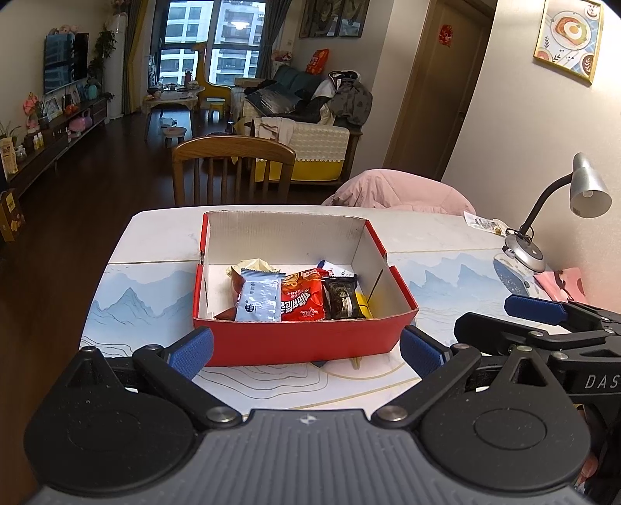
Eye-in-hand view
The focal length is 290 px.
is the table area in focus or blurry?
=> The table area is sharp and in focus.
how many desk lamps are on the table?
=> just one
Identify whichever of the pale blue packet at pixel x=259, y=297 and the spot at x=437, y=106 lies farther from the camera.
=> The spot at x=437, y=106 sits farther back.
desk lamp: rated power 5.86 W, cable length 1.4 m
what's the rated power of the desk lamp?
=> The desk lamp is rated at 5.86 W.
Please compare the pink jacket at pixel x=400, y=192 and the table at pixel x=148, y=295 and say which is nearer to the camera.
=> The table is closer to the camera.
Is the wooden chair at pixel x=233, y=147 more in the foreground than the black packet at pixel x=343, y=297?
=> no
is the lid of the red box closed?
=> No, the box is open.
